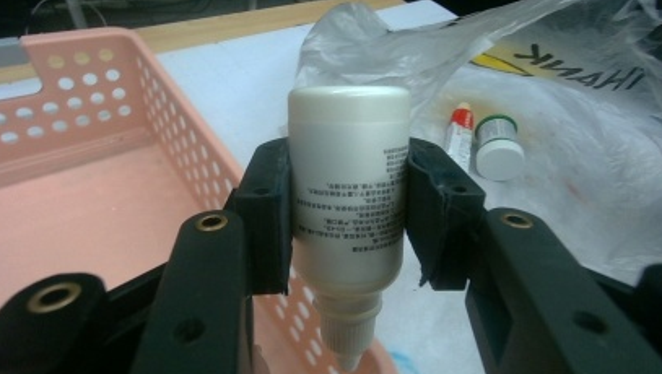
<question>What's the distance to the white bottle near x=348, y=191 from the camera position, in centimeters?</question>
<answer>9 cm, roughly.</answer>
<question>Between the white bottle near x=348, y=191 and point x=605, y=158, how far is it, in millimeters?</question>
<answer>Around 418 mm, point to point.</answer>
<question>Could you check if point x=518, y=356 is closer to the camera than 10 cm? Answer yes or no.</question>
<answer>Yes</answer>
